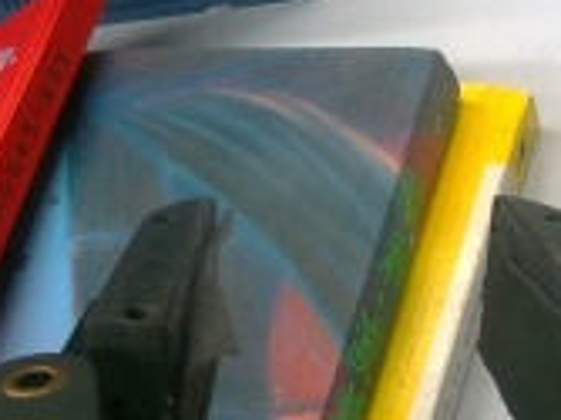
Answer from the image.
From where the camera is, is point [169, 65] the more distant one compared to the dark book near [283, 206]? Yes
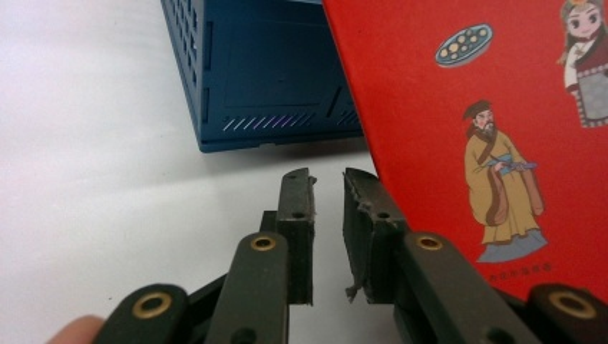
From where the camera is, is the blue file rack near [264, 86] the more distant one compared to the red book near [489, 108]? Yes
